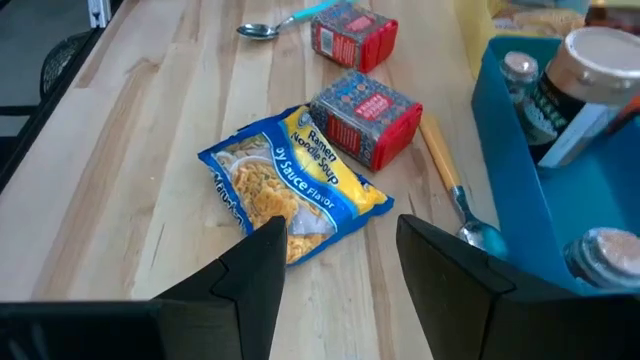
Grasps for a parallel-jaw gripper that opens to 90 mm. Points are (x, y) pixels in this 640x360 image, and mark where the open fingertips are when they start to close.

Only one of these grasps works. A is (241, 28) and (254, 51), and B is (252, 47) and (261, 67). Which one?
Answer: A

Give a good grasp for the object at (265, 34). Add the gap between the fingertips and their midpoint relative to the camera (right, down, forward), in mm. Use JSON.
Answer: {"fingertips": [[246, 49], [271, 23]], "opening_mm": 67, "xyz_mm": [-77, -189, 427]}

